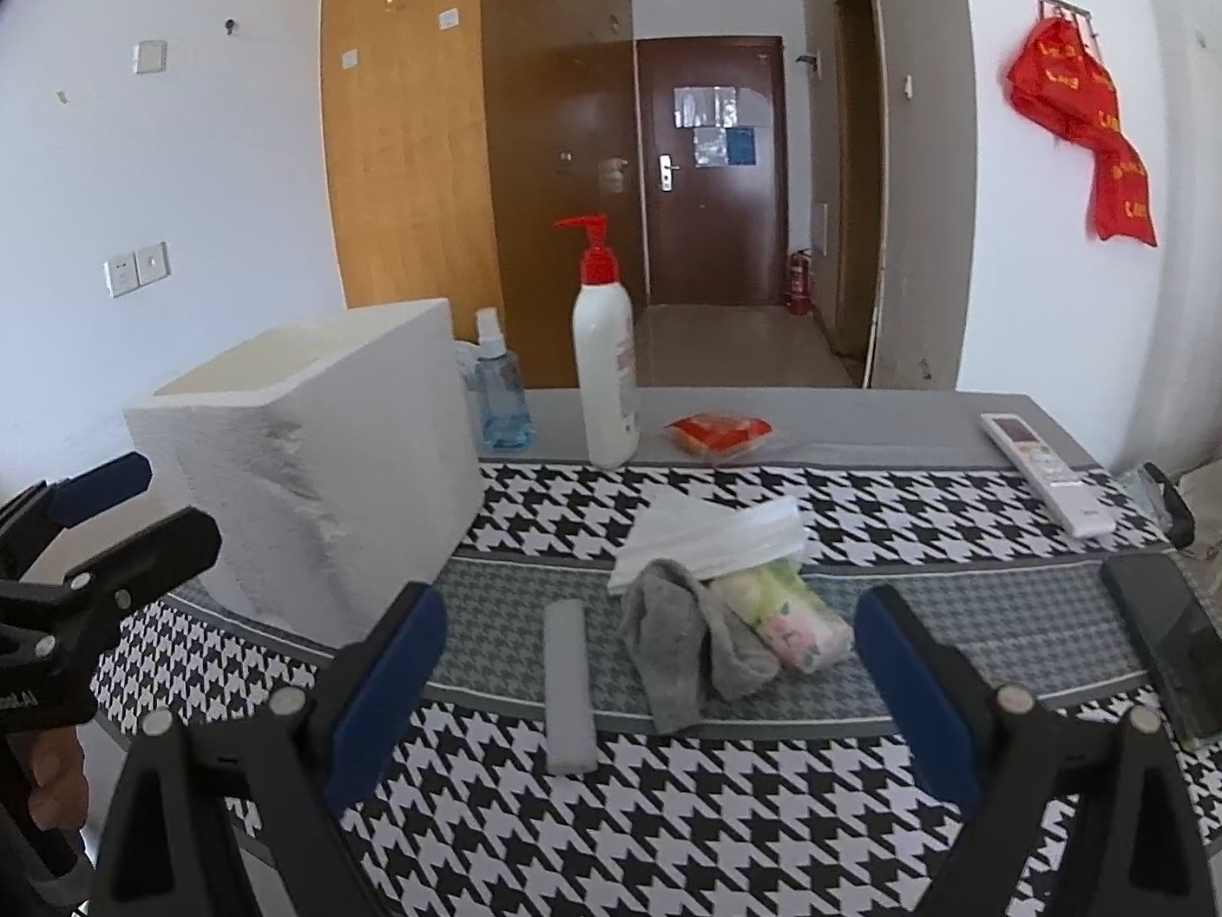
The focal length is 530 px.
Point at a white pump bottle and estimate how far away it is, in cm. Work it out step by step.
Position in the image: (606, 379)
Endpoints: (588, 216), (620, 466)
Size in the image = √((620 - 588)² + (466 - 216)²) = 252 px
Actual size ≈ 19.9 cm
Depth = focal length · actual size / size in the image = 530 · 19.9 / 252 = 41.9 cm
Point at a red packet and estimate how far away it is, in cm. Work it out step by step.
Position in the image: (719, 432)
Endpoints: (669, 435), (771, 435)
Size in the image = 771 - 669 = 102 px
Actual size ≈ 8.7 cm
Depth = focal length · actual size / size in the image = 530 · 8.7 / 102 = 45.2 cm
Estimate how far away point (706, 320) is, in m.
3.482
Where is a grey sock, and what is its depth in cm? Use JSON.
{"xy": [693, 640], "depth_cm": 23.2}
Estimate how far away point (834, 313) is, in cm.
278.6
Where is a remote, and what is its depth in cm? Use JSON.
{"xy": [1048, 471], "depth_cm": 34.8}
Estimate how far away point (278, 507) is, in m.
0.209
